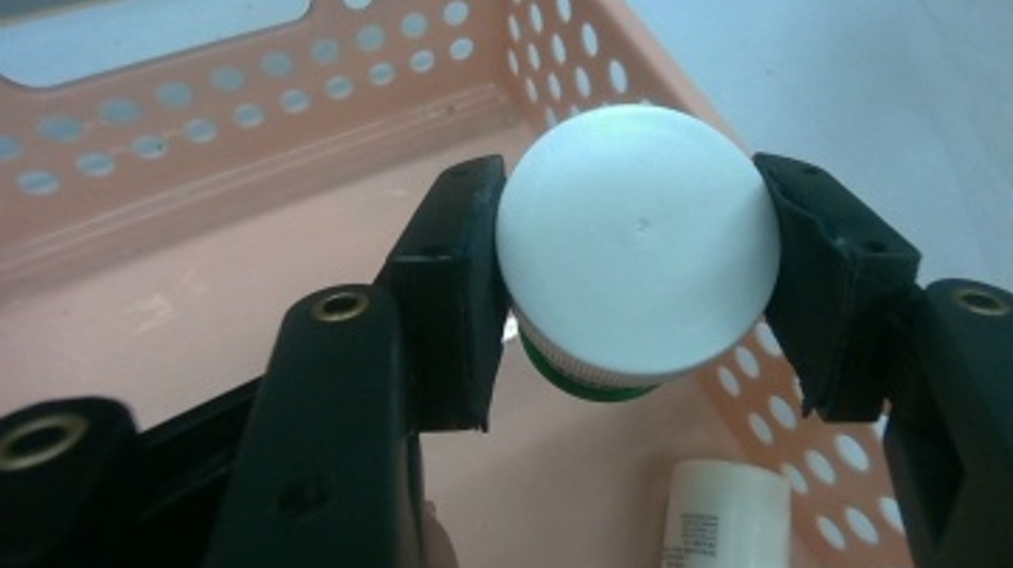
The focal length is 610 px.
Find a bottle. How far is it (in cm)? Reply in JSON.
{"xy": [724, 530], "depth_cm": 14.3}
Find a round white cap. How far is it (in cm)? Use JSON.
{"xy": [640, 237], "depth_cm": 7.8}
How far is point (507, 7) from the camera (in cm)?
20.4
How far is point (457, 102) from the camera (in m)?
0.233
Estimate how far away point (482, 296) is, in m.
0.082
